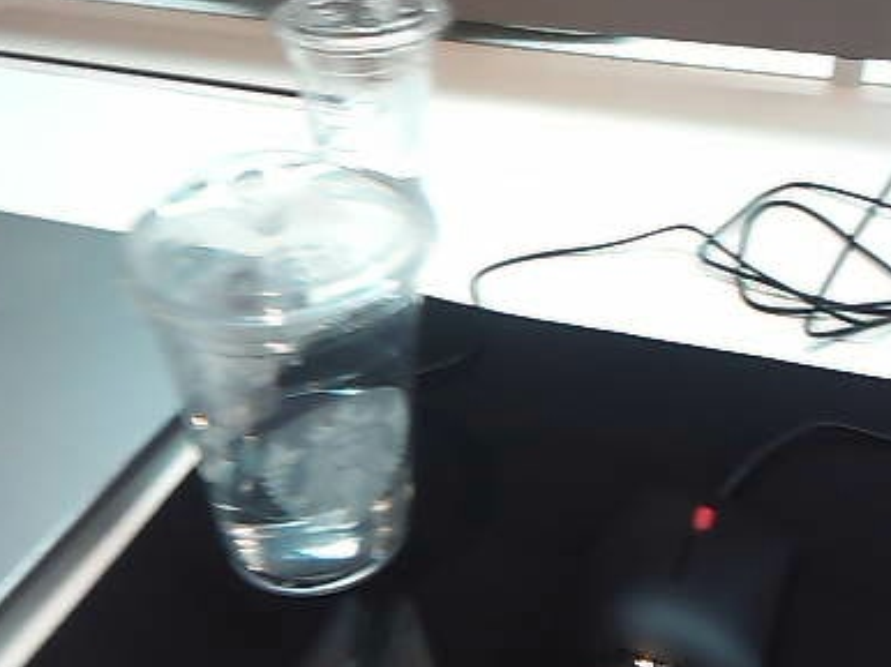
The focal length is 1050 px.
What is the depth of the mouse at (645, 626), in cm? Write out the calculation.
Physical size: about 5.8 cm
Endpoints: (570, 608), (768, 656)
Size in the image = sqrt((768 - 570)^2 + (656 - 608)^2) = 204 px
Distance from the camera = focal length * physical size / size in the image = 1050 * 5.8 / 204 = 29.9 cm
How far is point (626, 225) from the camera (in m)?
0.568
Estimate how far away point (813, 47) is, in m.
0.717
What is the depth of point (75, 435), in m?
0.399
